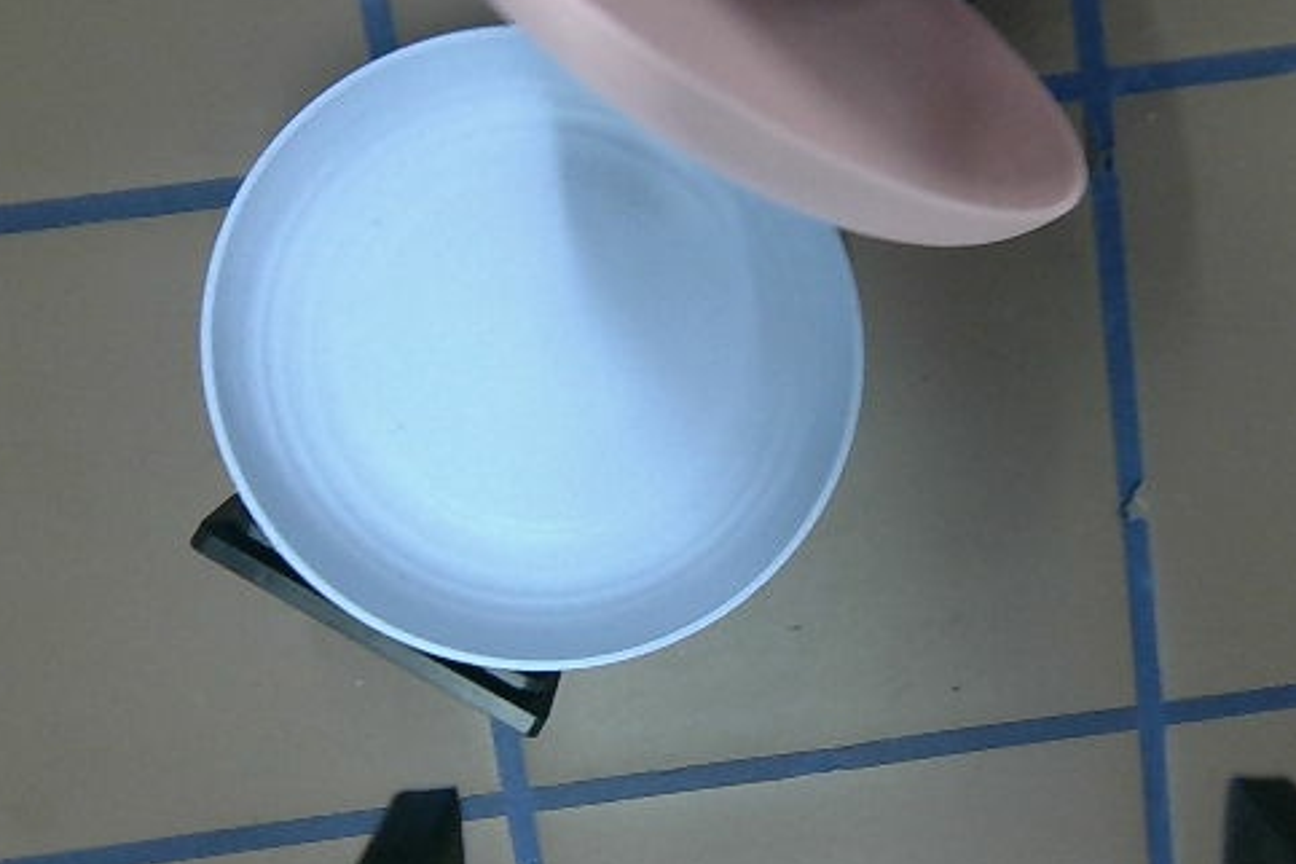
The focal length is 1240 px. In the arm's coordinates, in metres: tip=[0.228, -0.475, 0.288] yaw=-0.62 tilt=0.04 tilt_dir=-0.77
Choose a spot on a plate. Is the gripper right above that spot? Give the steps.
Plate: pixel (535, 371)
Going straight down, the gripper lands at: (749, 452)
Offset right in the picture ≈ -0.071 m
Offset up in the picture ≈ 0.028 m
Picture right, in the arm's axes = (cos(yaw), sin(yaw)) = (cos(-0.62), sin(-0.62)) = (0.814, -0.581)
Picture up, in the arm's axes = (-sin(yaw), cos(yaw)) = (0.581, 0.814)
Move = offset right × picture right + offset up × picture up = -0.071 × (0.814, -0.581) + 0.028 × (0.581, 0.814) = (-0.042, 0.064) m
New position = tip + move = (0.228, -0.475) + (-0.042, 0.064) = (0.186, -0.411) m
Distance to move = √((-0.042)² + 0.064²) = 0.077 m
Lined up (within 0.02 m)? 0.077 ≥ 0.02, so no
